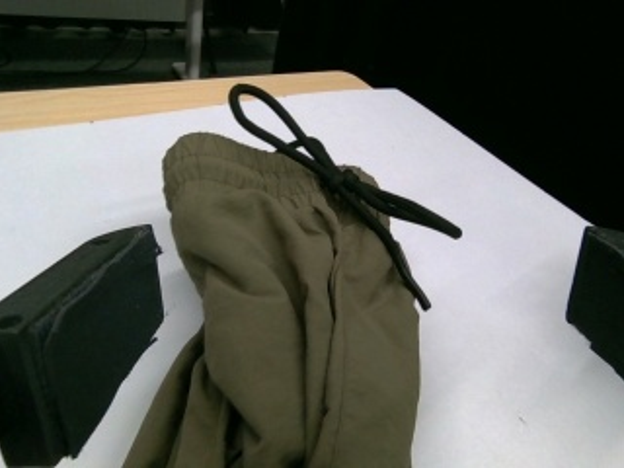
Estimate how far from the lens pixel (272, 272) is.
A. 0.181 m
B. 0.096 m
A.

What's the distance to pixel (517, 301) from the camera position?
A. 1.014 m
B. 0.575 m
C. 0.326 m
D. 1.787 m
C.

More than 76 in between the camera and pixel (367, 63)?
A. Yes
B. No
B.

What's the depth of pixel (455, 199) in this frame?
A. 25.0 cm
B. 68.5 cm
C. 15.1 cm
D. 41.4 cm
D.

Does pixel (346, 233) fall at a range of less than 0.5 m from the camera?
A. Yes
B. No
A.

